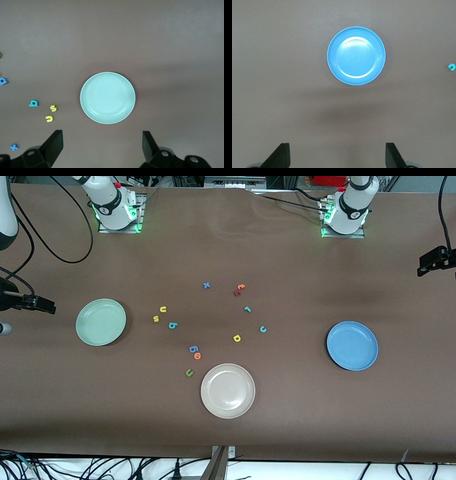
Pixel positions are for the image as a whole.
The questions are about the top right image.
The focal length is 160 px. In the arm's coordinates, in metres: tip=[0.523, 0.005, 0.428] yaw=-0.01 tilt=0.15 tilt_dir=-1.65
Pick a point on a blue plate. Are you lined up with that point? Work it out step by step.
Blue plate: at (356, 56)
Where the gripper would land: (346, 74)
Gap right in the image ≈ 0.034 m
Gap up in the image ≈ 0.063 m
Image right, in the arm's axes = (cos(yaw), sin(yaw)) = (cos(-0.01), sin(-0.01)) = (1.000, -0.010)
Image up, in the arm's axes = (-sin(yaw), cos(yaw)) = (0.010, 1.000)
Move = gap right · image right + gap up · image up = 0.034 · (1.000, -0.010) + 0.063 · (0.010, 1.000) = (0.035, 0.063) m
Target = tip + move = (0.523, 0.005) + (0.035, 0.063) = (0.558, 0.068) m
Distance to move = √(0.035² + 0.063²) = 0.072 m
Lined up (within 0.02 m)? 0.072 ≥ 0.02, so no
